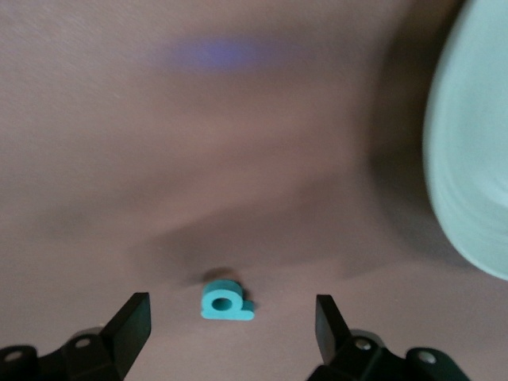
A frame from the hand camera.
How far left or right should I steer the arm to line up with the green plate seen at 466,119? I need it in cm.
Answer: right: 10.7
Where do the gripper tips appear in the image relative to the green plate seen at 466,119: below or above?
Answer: below
